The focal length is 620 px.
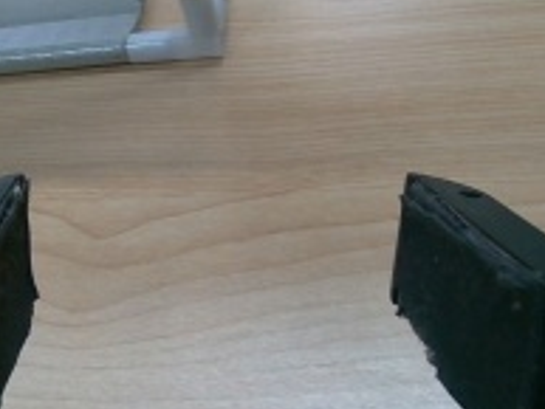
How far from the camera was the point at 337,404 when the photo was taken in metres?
0.153

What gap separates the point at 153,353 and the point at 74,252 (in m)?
0.043

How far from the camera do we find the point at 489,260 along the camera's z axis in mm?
81

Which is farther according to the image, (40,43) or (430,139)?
(40,43)

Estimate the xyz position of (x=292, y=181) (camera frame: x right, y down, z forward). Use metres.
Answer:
(0.005, -0.007, 0.192)

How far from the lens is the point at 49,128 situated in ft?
0.701

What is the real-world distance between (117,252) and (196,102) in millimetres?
64

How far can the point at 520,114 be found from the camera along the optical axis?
200 millimetres

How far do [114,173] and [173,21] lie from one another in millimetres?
78

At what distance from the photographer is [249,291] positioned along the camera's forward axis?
17.1 centimetres

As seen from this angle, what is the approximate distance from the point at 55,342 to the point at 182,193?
0.195 ft

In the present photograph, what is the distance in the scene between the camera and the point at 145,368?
160mm

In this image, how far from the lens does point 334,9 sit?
0.778 ft

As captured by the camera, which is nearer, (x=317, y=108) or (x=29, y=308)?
(x=29, y=308)

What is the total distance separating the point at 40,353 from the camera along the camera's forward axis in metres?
0.163

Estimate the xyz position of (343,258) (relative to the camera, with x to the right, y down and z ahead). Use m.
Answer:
(0.018, 0.015, 0.175)

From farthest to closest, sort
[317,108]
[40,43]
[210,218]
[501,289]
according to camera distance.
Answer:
[40,43]
[317,108]
[210,218]
[501,289]

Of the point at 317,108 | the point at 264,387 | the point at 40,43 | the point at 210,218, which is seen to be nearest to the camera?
the point at 264,387

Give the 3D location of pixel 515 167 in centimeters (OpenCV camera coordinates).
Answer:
(6.7, -1.1, 18.9)

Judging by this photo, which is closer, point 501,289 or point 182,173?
point 501,289

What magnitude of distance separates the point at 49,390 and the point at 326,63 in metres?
0.141

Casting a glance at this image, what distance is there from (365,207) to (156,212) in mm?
62

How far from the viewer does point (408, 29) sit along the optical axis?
0.227 m
